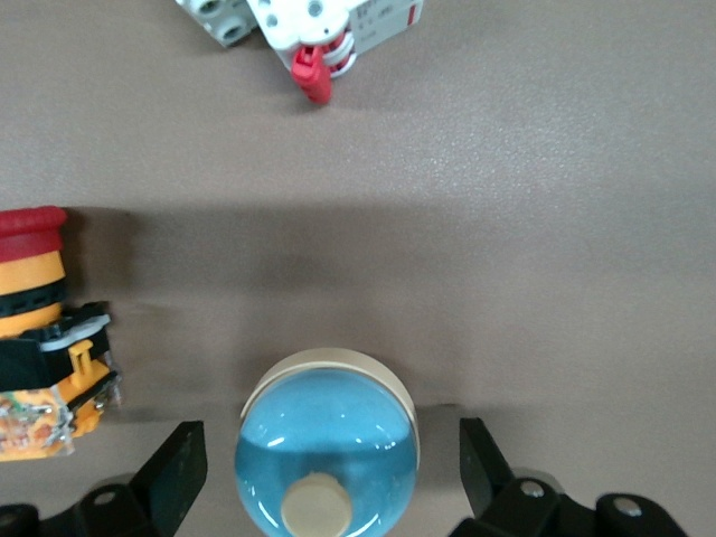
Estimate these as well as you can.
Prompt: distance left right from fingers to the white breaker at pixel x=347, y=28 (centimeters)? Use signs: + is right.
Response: +0.7

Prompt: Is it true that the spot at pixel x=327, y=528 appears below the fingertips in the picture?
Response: yes

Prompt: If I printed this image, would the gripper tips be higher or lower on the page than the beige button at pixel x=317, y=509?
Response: higher

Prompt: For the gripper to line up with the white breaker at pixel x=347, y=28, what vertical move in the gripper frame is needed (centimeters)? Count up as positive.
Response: +12.7

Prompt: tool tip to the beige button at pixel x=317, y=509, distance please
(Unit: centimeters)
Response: 4.8

